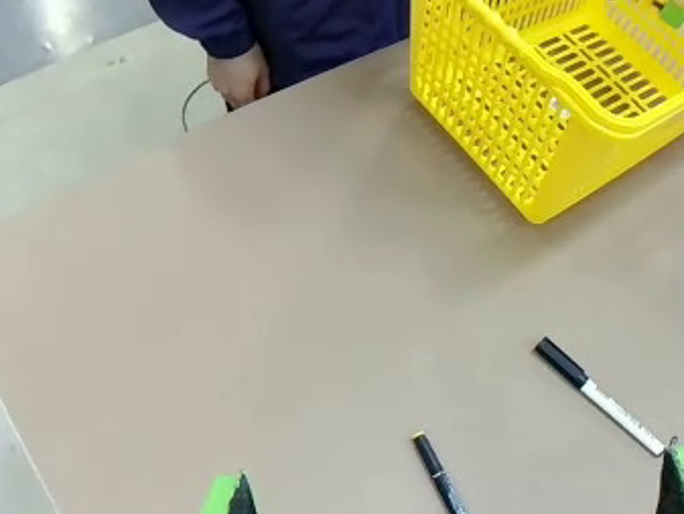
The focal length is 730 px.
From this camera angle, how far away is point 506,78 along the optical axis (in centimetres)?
53.6

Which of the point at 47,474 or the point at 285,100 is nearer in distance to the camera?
the point at 47,474

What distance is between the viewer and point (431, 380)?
1.838 ft

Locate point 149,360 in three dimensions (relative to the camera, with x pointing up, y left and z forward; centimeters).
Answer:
(-7.7, 14.8, 54.3)

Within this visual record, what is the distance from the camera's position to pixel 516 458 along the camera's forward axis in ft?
1.75

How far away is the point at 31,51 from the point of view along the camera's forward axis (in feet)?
6.15

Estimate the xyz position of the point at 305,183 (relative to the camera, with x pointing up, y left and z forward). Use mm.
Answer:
(64, 33, 638)

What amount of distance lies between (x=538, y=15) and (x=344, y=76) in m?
0.23

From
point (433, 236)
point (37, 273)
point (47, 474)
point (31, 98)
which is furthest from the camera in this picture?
point (31, 98)

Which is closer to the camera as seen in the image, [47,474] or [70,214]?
[47,474]

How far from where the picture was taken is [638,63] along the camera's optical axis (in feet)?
2.53

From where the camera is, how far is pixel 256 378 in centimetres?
54.6

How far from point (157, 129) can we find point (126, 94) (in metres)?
0.15

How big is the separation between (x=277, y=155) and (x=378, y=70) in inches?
5.87

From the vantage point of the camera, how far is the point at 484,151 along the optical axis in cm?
63.0

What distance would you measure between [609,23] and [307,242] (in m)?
0.46

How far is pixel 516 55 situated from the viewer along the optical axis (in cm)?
49.9

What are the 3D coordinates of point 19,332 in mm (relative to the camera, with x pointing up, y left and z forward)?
(-57, 256, 541)

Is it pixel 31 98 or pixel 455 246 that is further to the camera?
pixel 31 98

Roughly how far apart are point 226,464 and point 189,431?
3.6 centimetres

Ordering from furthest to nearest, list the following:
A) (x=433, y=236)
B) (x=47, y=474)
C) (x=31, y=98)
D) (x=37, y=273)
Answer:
(x=31, y=98) → (x=433, y=236) → (x=37, y=273) → (x=47, y=474)

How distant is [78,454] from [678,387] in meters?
0.49

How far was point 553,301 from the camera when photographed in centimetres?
60.8
